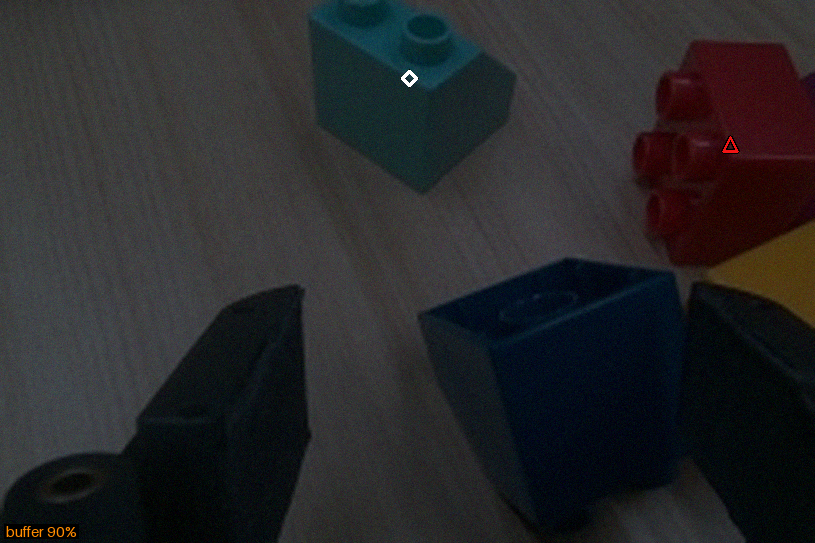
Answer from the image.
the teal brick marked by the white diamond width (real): 4.4 centimeters
